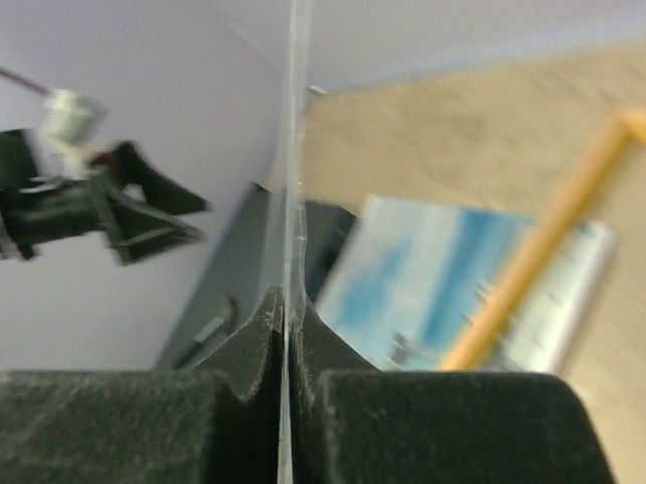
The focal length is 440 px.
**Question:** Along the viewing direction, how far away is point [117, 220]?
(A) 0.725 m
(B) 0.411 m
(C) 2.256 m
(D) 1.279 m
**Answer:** (B)

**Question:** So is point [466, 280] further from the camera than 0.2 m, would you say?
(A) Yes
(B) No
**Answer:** (A)

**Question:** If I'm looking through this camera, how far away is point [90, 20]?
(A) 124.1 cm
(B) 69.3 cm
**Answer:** (B)

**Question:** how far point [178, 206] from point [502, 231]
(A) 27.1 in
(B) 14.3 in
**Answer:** (B)

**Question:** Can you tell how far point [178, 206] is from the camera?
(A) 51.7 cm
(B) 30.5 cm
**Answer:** (A)

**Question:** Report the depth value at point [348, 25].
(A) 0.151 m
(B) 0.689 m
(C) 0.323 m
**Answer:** (B)

